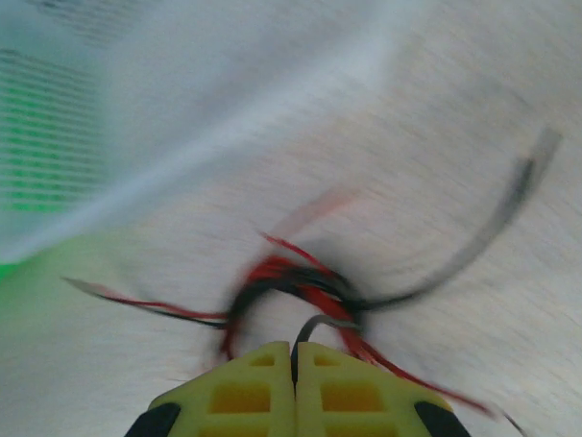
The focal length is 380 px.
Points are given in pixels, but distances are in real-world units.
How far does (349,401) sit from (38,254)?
0.477 metres

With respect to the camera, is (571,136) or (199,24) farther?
(199,24)

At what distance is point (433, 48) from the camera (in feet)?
0.789

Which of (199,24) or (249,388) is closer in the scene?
(249,388)

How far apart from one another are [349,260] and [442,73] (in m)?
0.133

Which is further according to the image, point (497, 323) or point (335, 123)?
point (335, 123)

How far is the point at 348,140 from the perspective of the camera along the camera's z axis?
0.262 meters

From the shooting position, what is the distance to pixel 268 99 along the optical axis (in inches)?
11.52

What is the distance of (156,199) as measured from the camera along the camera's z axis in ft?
1.144

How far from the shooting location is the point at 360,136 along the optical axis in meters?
0.257

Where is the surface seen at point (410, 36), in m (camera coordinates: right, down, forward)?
(0.078, -0.118, 0.244)

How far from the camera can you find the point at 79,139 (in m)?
0.332

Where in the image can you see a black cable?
[313, 327]

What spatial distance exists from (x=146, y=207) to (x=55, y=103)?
0.390 feet

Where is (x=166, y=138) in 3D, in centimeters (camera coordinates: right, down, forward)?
(-11.4, -7.3, 34.4)

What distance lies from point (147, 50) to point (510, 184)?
346mm

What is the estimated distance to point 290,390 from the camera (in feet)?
0.219

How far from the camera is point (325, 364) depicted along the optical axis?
0.262 feet
